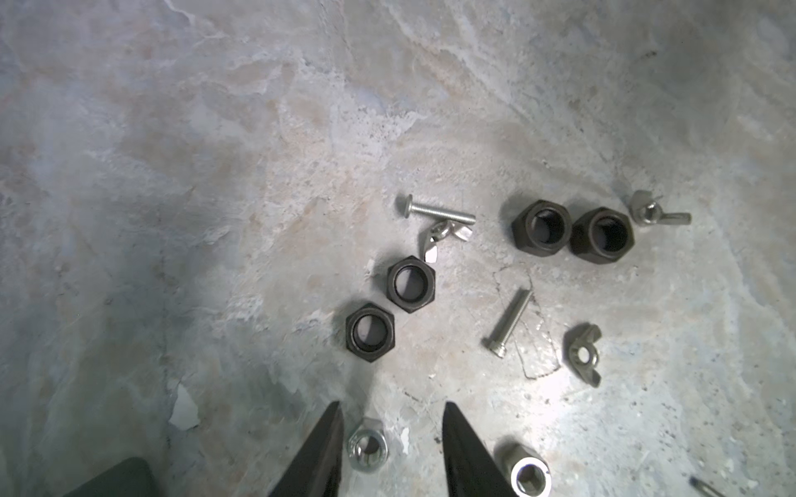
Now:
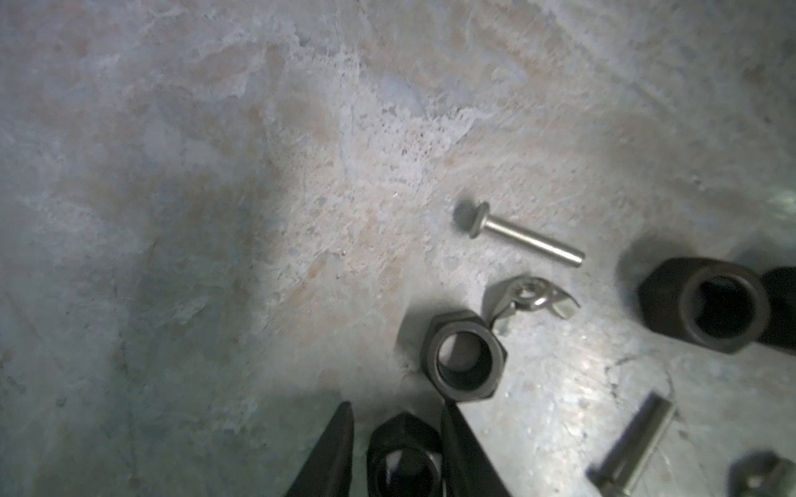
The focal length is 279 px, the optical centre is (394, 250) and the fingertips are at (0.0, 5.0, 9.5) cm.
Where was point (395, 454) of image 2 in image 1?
[362, 320]
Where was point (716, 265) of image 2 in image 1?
[545, 203]
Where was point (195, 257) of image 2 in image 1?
[223, 198]
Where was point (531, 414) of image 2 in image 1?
[448, 303]
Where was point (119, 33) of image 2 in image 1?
[177, 45]
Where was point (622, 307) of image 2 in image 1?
[503, 235]
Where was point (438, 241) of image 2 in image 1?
[391, 192]
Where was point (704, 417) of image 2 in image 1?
[550, 302]
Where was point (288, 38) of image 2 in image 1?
[297, 59]
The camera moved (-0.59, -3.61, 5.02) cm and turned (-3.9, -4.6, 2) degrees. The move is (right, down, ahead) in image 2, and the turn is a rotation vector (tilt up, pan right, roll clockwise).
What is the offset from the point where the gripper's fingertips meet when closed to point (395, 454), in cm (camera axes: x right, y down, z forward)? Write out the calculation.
Match in image 1: (362, 320)
Lens distortion: small
Without the rotation = (362, 320) rotated by (3.9, 4.6, -2) degrees = (387, 300)
Disparity in y = 300 − 454 = -154 px
Pixels from centre = 300 − 250 = 50 px
Depth = (focal length × move down − pixels from centre × move ahead) ÷ disparity = (279 × (-3.61) − 50 × 5.02) ÷ (-154) = (-1007.19 − 251) ÷ (-154) = -1258.19 ÷ (-154) = 8.2 cm
Right of the camera ≈ 0.0 cm
Down from the camera ≈ 5.6 cm
From the fingertips = (right, down, depth) − fingertips = (0.0, 5.6, 8.2) − (0.0, 5.0, 9.5) = (0.0, 0.6, -1.3) cm
Would closing now pinch that exact spot? yes
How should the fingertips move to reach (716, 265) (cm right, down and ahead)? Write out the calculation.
Match in image 1: (545, 203)
Lens distortion: small
Without the rotation = (545, 203) rotated by (3.9, 4.6, -2) degrees = (576, 174)
Disparity in x = 576 − 716 = -140 px
Pixels from centre = 576 − 394 = 182 px
Depth = (focal length × move right − pixels from centre × move ahead) ÷ disparity = (279 × (-0.59) − 182 × 5.02) ÷ (-140) = (-164.61 − 913.64) ÷ (-140) = -1078.25 ÷ (-140) = 7.7 cm
Right of the camera = (x − centre x) × depth ÷ focal length = (716 − 394) × 7.7 ÷ 279 = 8.9 cm
Down from the camera = (y − centre y) × depth ÷ focal length = (265 − 250) × 7.7 ÷ 279 = 0.4 cm
From the fingertips = (right, down, depth) − fingertips = (8.9, 0.4, 7.7) − (0.0, 5.0, 9.5) = (8.9, -4.6, -1.8) cm
Would closing now pinch that exact spot? no
